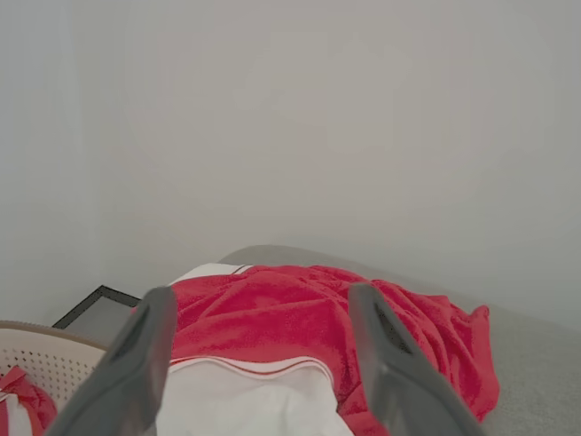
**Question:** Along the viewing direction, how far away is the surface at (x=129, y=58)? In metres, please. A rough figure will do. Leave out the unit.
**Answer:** 0.63

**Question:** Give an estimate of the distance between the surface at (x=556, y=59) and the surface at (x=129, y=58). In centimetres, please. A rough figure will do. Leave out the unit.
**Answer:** 54

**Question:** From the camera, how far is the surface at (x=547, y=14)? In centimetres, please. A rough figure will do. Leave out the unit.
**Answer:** 45

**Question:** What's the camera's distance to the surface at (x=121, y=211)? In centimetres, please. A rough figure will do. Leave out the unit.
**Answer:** 78

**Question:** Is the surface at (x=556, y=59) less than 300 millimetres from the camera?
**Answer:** no

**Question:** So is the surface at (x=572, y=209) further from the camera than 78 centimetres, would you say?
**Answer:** no

